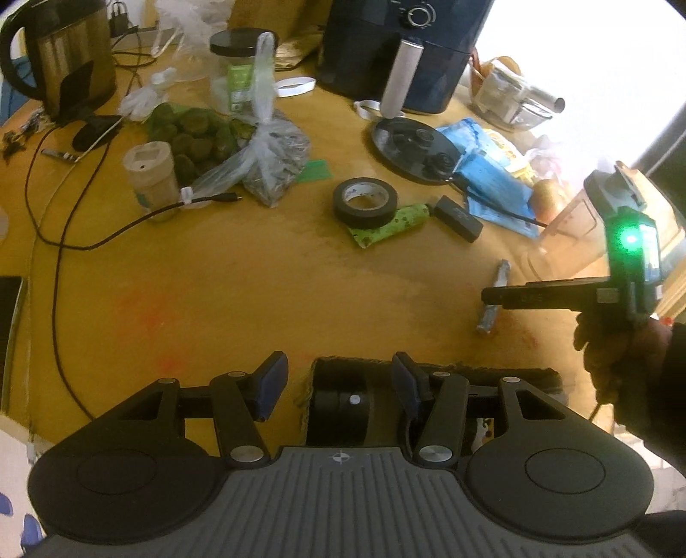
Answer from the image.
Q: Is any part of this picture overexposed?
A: Yes, the upper right background is washed out.
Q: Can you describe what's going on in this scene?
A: A cluttered yellowish-brown tabletop holds kitchen items, bags, cables and a roll of dark tape. A black two-jawed gripper fills the bottom of the view, and on the right a hand holds another device with a glowing green light.
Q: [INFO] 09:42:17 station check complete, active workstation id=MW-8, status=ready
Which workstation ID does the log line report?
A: MW-8
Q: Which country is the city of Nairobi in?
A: Nairobi is in Kenya.
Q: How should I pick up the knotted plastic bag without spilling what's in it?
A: Lift it gently by the gathered top.
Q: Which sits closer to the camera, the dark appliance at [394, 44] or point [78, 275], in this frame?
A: point [78, 275]
